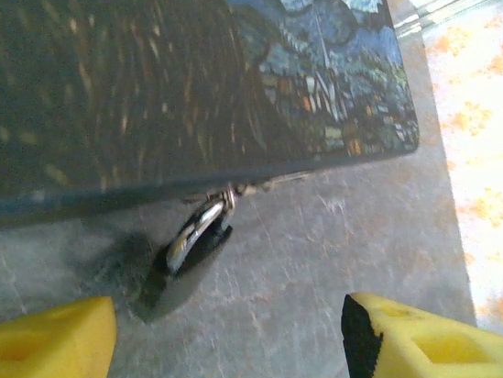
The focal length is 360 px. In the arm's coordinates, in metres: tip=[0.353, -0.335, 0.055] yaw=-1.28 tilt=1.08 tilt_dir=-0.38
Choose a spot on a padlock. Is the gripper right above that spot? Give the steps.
Padlock: at (196, 238)
Going straight down, the gripper lands at: (156, 311)
Gap right in the picture ~ -0.007 m (measured parallel to the ground, though from here the point appears right of the landing spot)
Gap up in the picture ~ 0.019 m
Picture right, in the arm's axes = (cos(yaw), sin(yaw)) = (cos(-1.28), sin(-1.28)) = (0.287, -0.958)
Picture up, in the arm's axes = (-sin(yaw), cos(yaw)) = (0.958, 0.287)
Move = gap right * picture right + gap up * picture up = -0.007 * (0.287, -0.958) + 0.019 * (0.958, 0.287) = (0.016, 0.012) m
New position = tip + move = (0.353, -0.335) + (0.016, 0.012) = (0.369, -0.323) m
Length of the move = sqrt(0.016**2 + 0.012**2) = 0.02000 m
Lined up (within 0.02 m)? 0.02000 >= 0.02, so no
